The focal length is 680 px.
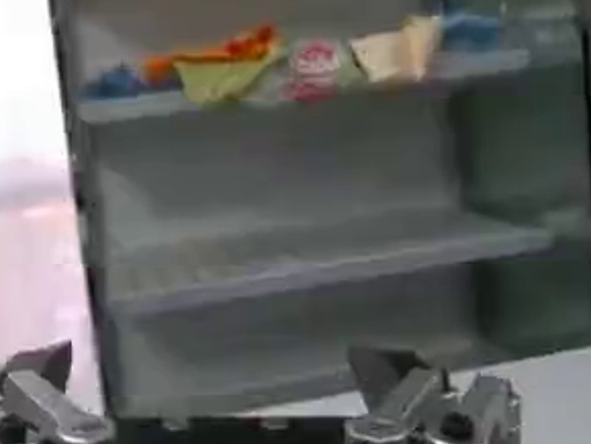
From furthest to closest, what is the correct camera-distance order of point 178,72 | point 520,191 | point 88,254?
point 520,191 > point 178,72 > point 88,254

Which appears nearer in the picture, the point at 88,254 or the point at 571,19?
the point at 88,254

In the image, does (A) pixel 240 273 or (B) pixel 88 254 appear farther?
(A) pixel 240 273

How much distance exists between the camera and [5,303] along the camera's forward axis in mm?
1693

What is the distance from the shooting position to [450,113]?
173.4 cm

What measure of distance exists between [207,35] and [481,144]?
69.8cm

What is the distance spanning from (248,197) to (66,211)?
0.488 metres

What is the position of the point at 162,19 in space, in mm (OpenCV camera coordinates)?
(-315, -479, 1549)

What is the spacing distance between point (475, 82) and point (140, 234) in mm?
861

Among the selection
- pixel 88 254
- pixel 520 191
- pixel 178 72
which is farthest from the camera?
pixel 520 191

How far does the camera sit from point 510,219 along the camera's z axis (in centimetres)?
161.0

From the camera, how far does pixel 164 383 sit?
1.600 m

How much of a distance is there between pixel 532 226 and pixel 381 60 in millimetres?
491

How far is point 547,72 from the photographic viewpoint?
4.699 feet

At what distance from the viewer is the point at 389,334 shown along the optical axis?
174.2 centimetres

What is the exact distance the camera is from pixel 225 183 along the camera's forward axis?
1.603 m

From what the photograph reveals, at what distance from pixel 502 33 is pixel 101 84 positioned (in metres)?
0.798

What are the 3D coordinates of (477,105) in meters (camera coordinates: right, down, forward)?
(0.417, -0.278, 1.682)

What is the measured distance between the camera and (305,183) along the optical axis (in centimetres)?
165.9

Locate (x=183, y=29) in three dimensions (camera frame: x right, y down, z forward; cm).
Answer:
(-26.9, -45.7, 156.7)

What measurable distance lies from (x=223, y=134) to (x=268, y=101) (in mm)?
370

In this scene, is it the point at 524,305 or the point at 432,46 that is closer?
the point at 432,46

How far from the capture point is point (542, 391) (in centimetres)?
58.2
